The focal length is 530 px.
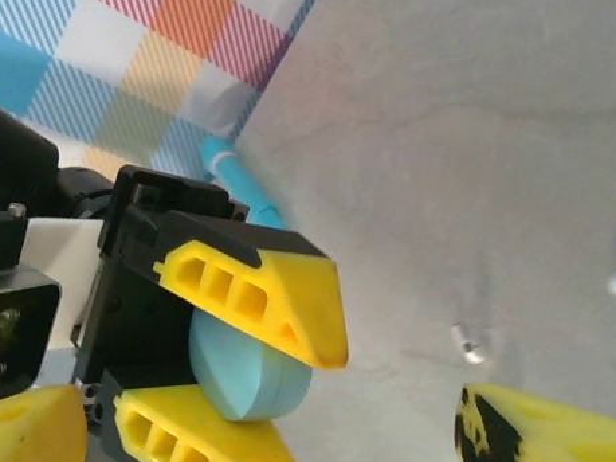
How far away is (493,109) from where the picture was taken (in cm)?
40.7

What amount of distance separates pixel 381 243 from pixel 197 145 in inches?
15.88

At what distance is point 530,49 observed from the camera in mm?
398

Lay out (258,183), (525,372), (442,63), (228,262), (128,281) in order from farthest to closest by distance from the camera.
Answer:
(258,183)
(442,63)
(525,372)
(128,281)
(228,262)

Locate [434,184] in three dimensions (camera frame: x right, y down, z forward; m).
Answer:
(0.099, -0.037, 0.427)

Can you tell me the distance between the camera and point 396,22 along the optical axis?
53.1cm

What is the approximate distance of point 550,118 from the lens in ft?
1.205

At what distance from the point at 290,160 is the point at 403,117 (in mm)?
161

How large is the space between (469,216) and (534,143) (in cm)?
6.6

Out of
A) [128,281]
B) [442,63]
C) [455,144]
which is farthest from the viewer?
[442,63]

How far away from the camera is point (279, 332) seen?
0.511ft

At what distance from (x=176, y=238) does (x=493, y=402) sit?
0.114 meters

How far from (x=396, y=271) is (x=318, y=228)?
0.115m

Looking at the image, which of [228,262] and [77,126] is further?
[77,126]

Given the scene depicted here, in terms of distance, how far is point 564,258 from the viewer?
0.332 m

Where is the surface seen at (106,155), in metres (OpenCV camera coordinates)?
(-0.278, -0.105, 0.703)

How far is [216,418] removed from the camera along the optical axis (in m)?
0.179

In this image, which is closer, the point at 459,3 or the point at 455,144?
the point at 455,144

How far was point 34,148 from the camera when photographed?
0.749ft

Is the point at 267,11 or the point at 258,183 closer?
the point at 258,183

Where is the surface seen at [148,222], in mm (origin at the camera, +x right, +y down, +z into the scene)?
(-55, -3, 177)

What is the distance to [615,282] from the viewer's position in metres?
0.307

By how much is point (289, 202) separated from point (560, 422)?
0.500m
